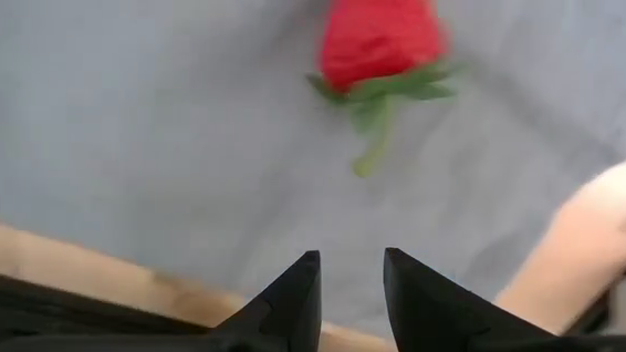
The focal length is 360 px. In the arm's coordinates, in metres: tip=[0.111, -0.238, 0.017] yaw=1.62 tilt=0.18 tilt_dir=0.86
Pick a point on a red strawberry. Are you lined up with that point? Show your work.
Red strawberry: at (381, 40)
Going straight down, the gripper lands at: (332, 210)
Offset right in the image ≈ 0.008 m
Offset up in the image ≈ 0.062 m
Image right, in the arm's axes = (cos(yaw), sin(yaw)) = (cos(1.62), sin(1.62)) = (-0.049, 0.999)
Image up, in the arm's axes = (-sin(yaw), cos(yaw)) = (-0.999, -0.049)
Move = offset right * image right + offset up * image up = 0.008 * (-0.049, 0.999) + 0.062 * (-0.999, -0.049) = (-0.062, 0.005) m
Goal = tip + move = (0.111, -0.238) + (-0.062, 0.005) = (0.049, -0.233) m
Length of the move = sqrt((-0.062)^2 + 0.005^2) = 0.062 m
Lined up (within 0.02 m)? 0.062 >= 0.02, so no
